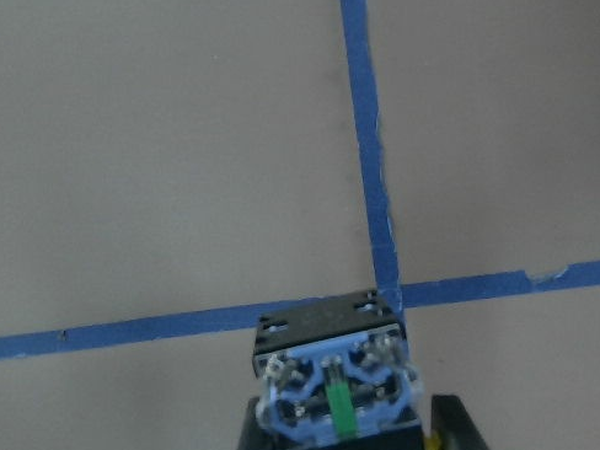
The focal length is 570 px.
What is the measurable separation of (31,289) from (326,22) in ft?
0.54

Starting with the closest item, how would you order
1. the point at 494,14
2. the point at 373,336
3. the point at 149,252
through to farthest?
the point at 373,336 < the point at 494,14 < the point at 149,252

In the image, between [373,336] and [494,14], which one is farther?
[494,14]

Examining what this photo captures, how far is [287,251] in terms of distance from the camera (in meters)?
0.23

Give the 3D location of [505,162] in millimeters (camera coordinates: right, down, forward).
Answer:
(80, -24, 220)

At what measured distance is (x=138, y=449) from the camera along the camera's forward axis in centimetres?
24.7

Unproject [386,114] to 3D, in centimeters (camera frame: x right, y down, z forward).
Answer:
(3.4, -4.3, 22.2)

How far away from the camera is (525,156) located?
0.718 feet

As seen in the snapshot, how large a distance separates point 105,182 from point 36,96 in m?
0.04

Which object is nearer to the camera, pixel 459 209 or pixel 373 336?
pixel 373 336

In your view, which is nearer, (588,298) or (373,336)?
(373,336)

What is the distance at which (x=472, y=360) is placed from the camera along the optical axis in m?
0.23

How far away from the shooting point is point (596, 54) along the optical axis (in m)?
0.21

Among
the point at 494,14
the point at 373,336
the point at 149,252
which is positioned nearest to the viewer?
the point at 373,336

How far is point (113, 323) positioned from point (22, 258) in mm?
47

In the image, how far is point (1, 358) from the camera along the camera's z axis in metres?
0.25

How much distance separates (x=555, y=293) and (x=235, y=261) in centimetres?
12.8

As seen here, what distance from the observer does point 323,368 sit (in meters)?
0.14

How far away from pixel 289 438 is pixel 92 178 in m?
0.15

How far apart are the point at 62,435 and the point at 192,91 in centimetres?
15.8

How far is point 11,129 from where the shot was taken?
0.24m

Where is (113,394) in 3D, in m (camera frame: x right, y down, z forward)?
(-0.079, 0.072, 0.245)

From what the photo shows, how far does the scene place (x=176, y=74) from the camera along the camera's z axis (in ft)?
0.75
